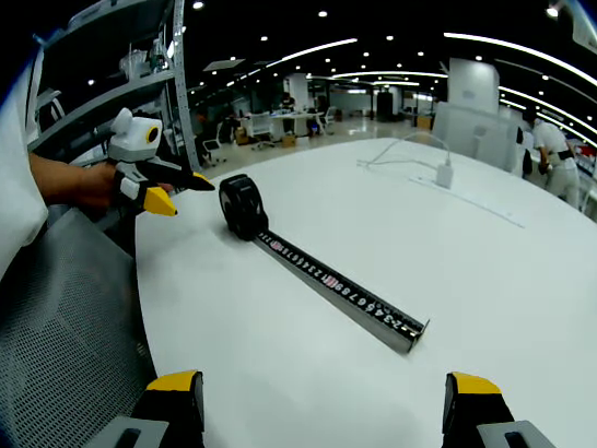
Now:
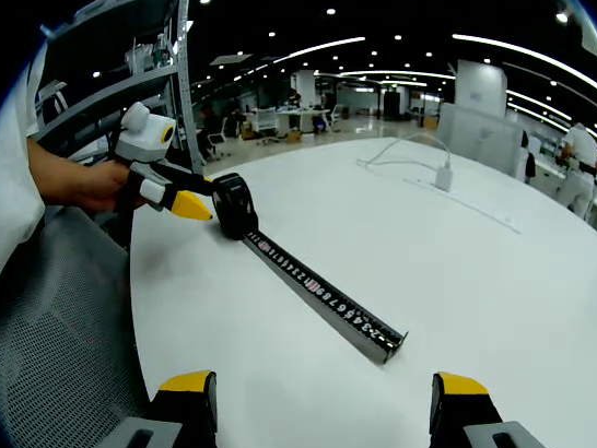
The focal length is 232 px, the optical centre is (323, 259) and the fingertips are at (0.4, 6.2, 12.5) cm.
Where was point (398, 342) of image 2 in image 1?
[420, 331]
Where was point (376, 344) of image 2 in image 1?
[400, 334]
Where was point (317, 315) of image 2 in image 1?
[337, 309]
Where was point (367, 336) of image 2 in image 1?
[390, 327]
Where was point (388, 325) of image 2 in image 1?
[409, 315]
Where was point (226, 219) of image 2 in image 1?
[235, 220]
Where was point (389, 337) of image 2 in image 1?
[411, 326]
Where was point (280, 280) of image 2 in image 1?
[296, 277]
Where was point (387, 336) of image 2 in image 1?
[409, 326]
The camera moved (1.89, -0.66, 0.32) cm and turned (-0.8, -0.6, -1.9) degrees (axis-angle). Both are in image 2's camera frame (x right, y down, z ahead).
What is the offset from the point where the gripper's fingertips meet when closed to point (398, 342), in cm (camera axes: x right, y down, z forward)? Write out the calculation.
In image 1: (420, 331)
Lens distortion: too large to triangulate
Depth by eye ≈ 16.6 cm
Right of the camera ≈ 5.8 cm
Down from the camera ≈ 6.5 cm
Offset = (right, down, depth) - fingertips = (5.8, 6.5, 16.6) - (0.4, 6.2, 12.5) = (5.4, 0.3, 4.1) cm
Is that point where the fingertips would close? no
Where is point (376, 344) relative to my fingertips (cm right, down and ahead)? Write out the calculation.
In image 1: (400, 334)
Lens distortion: small
Without the rotation = (400, 334) rotated by (0.8, 0.6, 1.9) degrees = (400, 333)
Disparity in x = 400 - 376 = 24 px
Pixels from centre = 400 - 323 = 77 px
Depth = (focal length * move right - pixels from centre * move ahead) / disparity = (232 * 1.89 - 77 * 0.32) / 24 = (438.48 - 24.64) / 24 = 413.84 / 24 = 17.2 cm
Right of the camera ≈ 4.2 cm
Down from the camera ≈ 6.8 cm
Offset = (right, down, depth) - fingertips = (4.2, 6.8, 17.2) - (0.4, 6.2, 12.5) = (3.8, 0.6, 4.7) cm
Is that point where the fingertips would close? no
